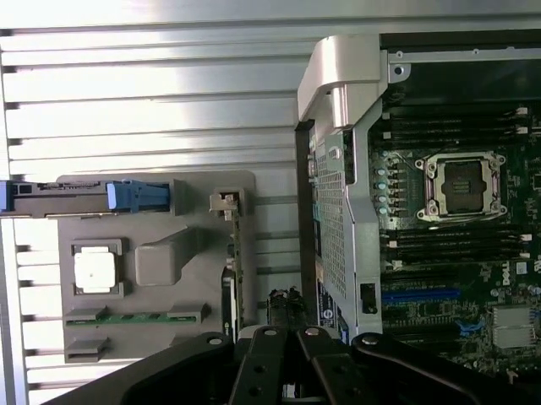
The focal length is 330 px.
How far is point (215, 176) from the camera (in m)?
0.372
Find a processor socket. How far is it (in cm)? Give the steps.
Position in the image: (461, 180)
Edges: (425, 188), (499, 185)
Size in the image = √((499 - 425)² + (188 - 185)²) = 74 px
Physical size ≈ 8.4 cm
Depth = focal length × physical size / size in the image = 330 × 8.4 / 74 = 37.5 cm
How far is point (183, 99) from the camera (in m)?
0.372
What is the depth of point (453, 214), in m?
0.362
